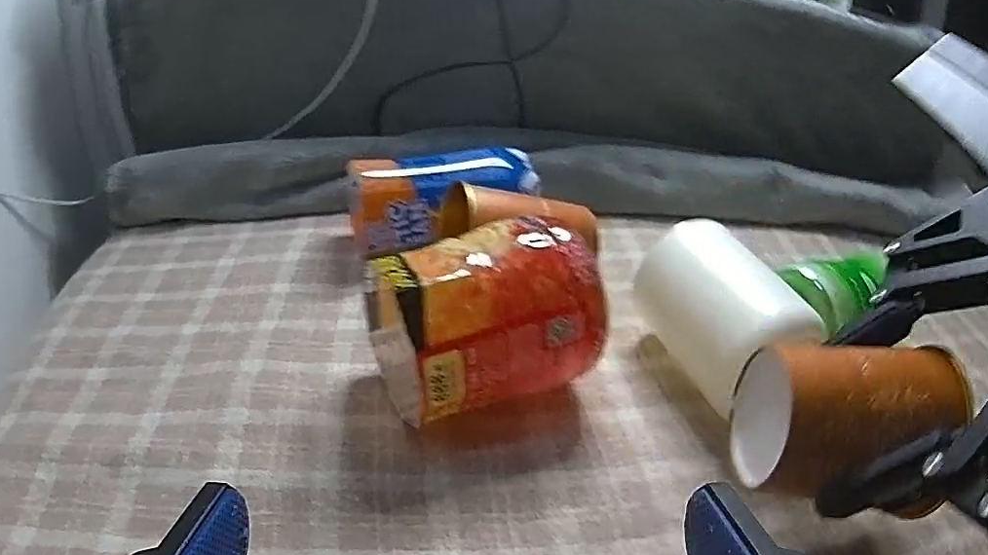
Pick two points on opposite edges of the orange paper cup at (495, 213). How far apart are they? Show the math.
Physical size ≈ 9.6 cm
Edges: (440, 209), (597, 223)
Apparent size = √((597 - 440)² + (223 - 209)²) = 158 px
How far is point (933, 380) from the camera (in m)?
0.175
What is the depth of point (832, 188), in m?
0.460
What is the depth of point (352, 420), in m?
0.282
